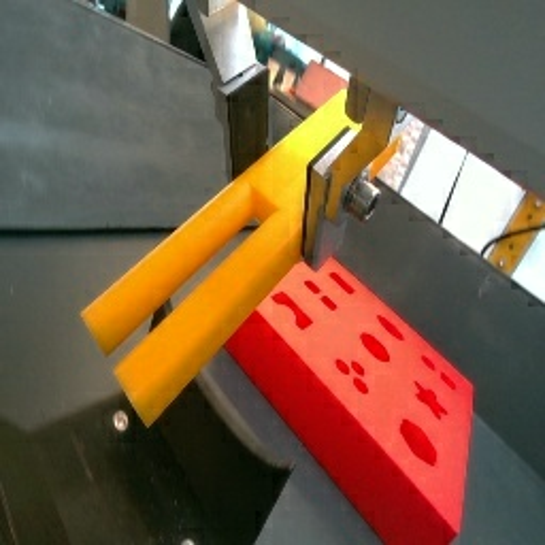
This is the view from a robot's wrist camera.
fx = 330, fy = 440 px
From the viewpoint of this photo, point (x=405, y=343) is 40.7 cm away.
From the look of it, point (x=92, y=526) is 17.5 cm from the camera.
Measured from the camera, point (x=279, y=301) is 35.4 cm away.
The camera's distance to point (x=60, y=414) comes out to 21.4 cm.
Between point (x=98, y=503) and point (x=235, y=241), the one more in the foreground is point (x=98, y=503).
Along the camera's viewing axis, point (x=271, y=441) is 27.9 cm out.
